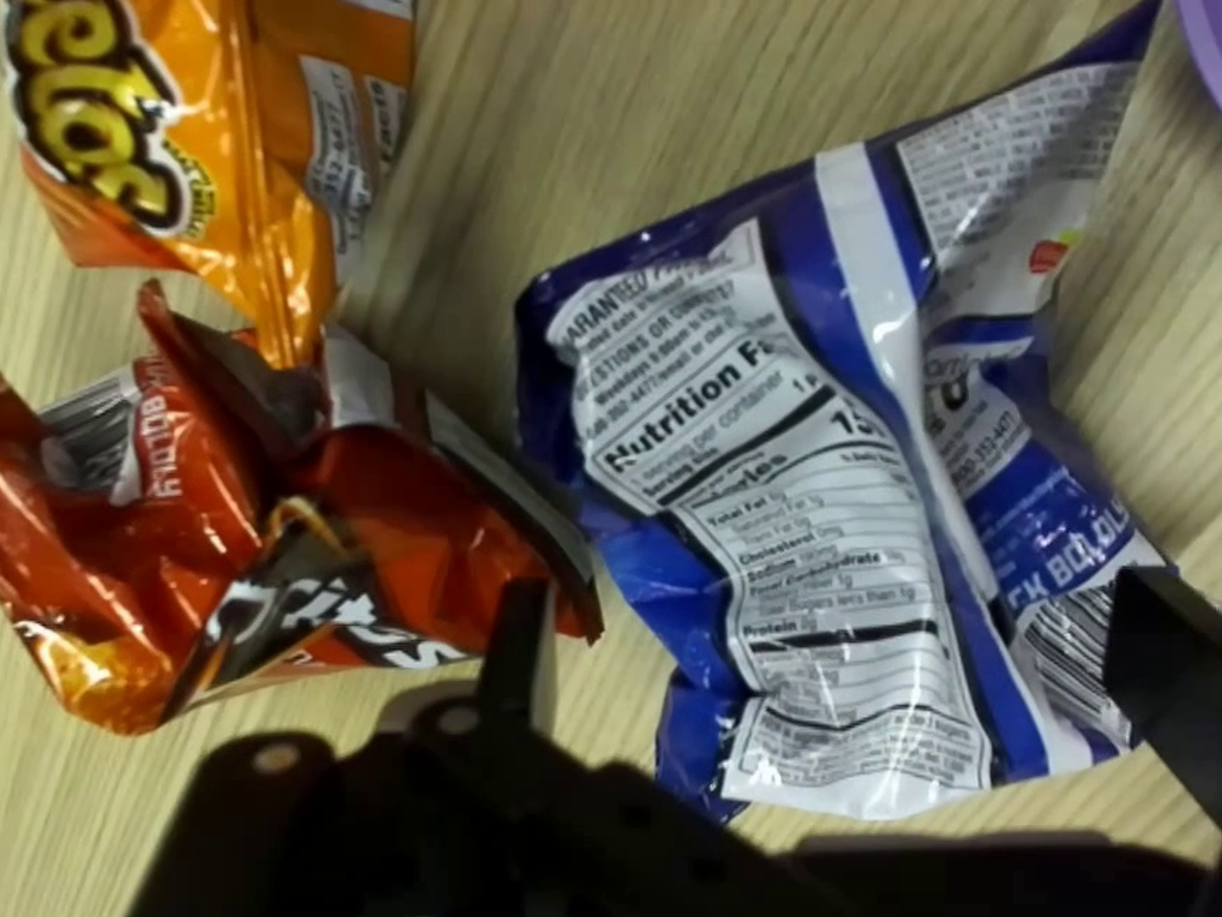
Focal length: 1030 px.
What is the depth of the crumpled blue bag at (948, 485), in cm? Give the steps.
Physical size ≈ 11.3 cm
Opposite edges: (808, 159), (1072, 770)
Apparent size = sqrt((1072 - 808)^2 + (770 - 159)^2) = 666 px
Depth = focal length * physical size / apparent size = 1030 * 11.3 / 666 = 17.5 cm
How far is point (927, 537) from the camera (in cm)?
16.7
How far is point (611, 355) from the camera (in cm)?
16.9
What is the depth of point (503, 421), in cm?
24.0
